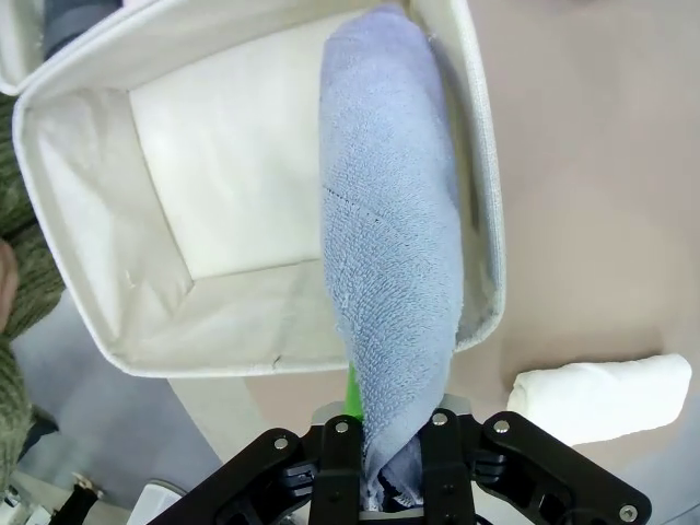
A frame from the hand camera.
Which one is deeper in the image, the surface at x=127, y=468 or the surface at x=69, y=199? the surface at x=127, y=468
How far does the camera sit from the surface at x=224, y=66? A rough figure will do. Don't use digits. two hundred eighty-three millimetres
Depth estimate for the surface at x=76, y=48, please. A rough figure will do. Don't use digits. one hundred sixty-two millimetres
Could you tell me how far apart the surface at x=69, y=199 and the surface at x=571, y=48 really are? A rough figure will do. Don't use digits. four hundred one millimetres
Tell me how far it is between the surface at x=86, y=231 and the surface at x=127, y=468. A rough figure will do. Don't use digits. two thousand nine hundred sixty-seven millimetres
Could you work out the distance between the surface at x=571, y=97 and the surface at x=76, y=48? A rough figure will do. Don't use digits. three hundred fifty-one millimetres
From the camera, how far is the surface at x=571, y=48? A rough figure will do. Don't use digits. two hundred forty-seven millimetres
Estimate the camera's range to the surface at x=86, y=231. A rough figure will do. Don't use digits. two hundred fifty-one millimetres
